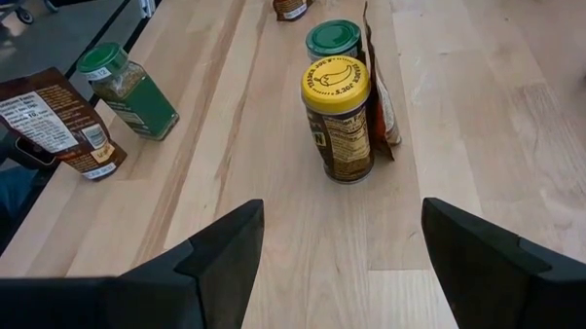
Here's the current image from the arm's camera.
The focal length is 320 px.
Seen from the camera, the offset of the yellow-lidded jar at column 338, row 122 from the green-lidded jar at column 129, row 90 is 20.5 cm to the right, 4.4 cm down and 9.6 cm back.
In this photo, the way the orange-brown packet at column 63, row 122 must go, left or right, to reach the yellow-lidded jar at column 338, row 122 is right.
